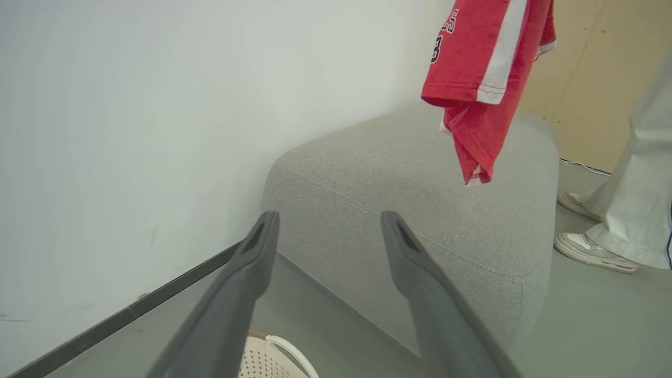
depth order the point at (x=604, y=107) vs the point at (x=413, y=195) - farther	the point at (x=604, y=107)
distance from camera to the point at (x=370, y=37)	81.8 cm
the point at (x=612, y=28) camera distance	130.0 cm
